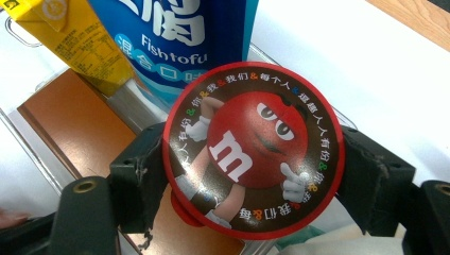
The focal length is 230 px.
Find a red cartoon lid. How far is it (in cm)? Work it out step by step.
Position in the image: (254, 156)
Edges: (162, 151), (343, 151)
Apparent size = 343 - 162 = 181 px
Real size ≈ 6.4 cm
Depth = focal length × real size / apparent size = 230 × 6.4 / 181 = 8.1 cm
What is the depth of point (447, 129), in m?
0.223
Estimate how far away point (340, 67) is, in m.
0.246
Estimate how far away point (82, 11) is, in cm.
15.7
